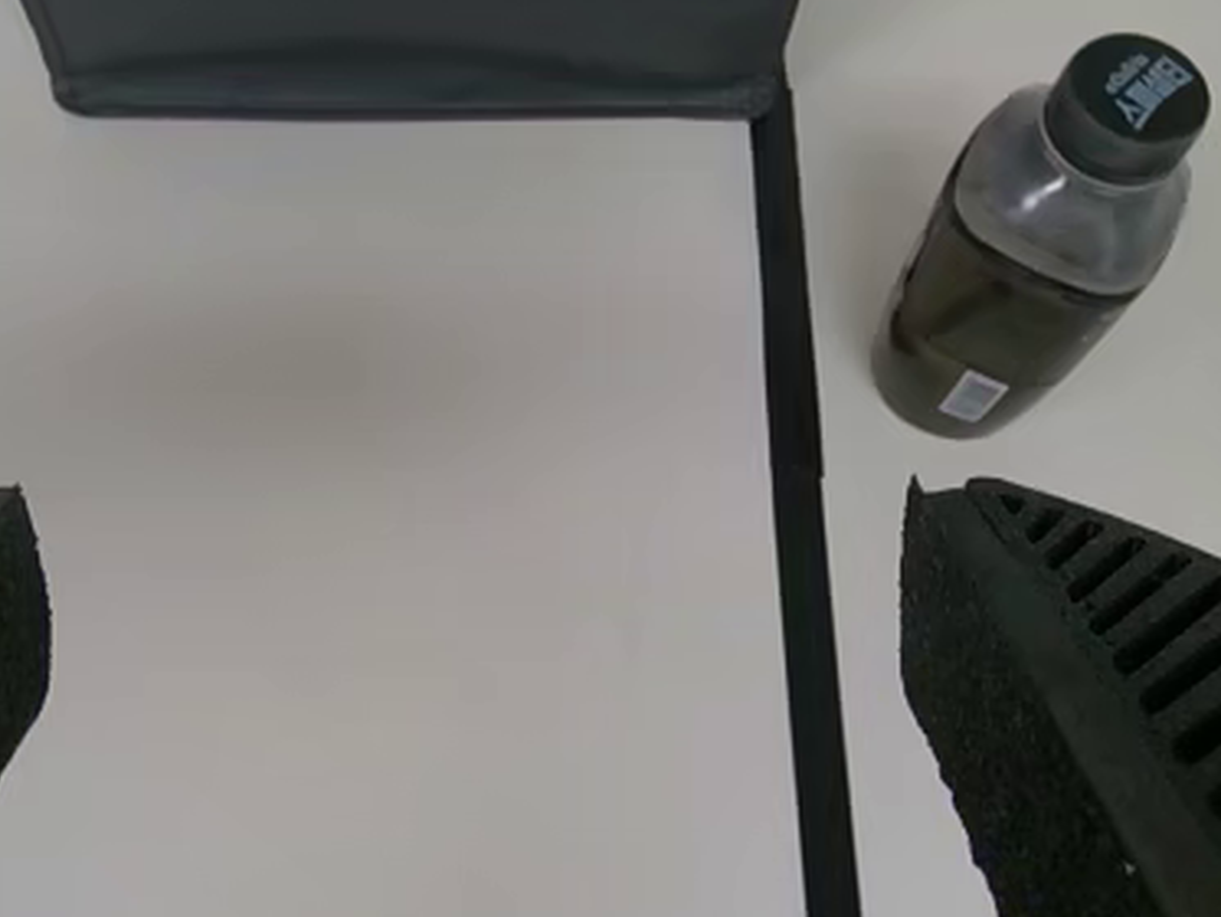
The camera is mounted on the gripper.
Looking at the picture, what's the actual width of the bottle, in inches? 2.5
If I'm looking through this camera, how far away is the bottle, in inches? 14.2
